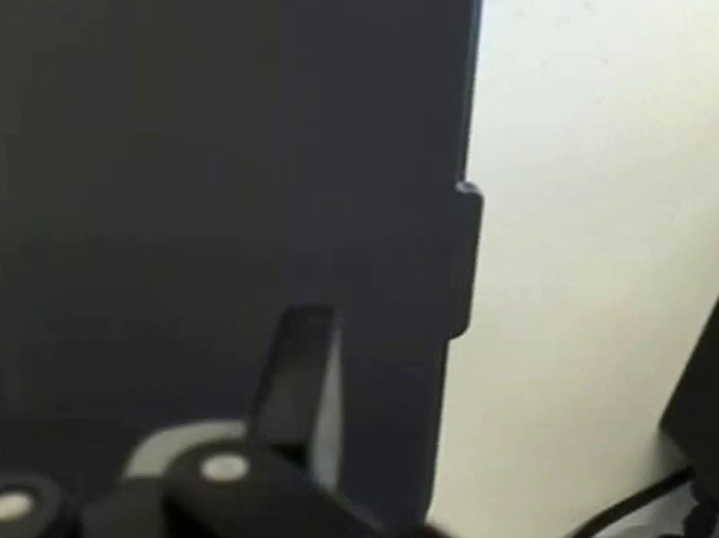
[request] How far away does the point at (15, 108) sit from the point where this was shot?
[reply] 253 mm
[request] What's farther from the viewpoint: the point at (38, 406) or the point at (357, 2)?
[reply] the point at (38, 406)
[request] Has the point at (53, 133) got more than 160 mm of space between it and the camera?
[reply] yes
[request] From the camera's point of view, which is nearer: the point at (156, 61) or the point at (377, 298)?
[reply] the point at (156, 61)
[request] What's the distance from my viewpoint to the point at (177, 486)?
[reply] 114 mm
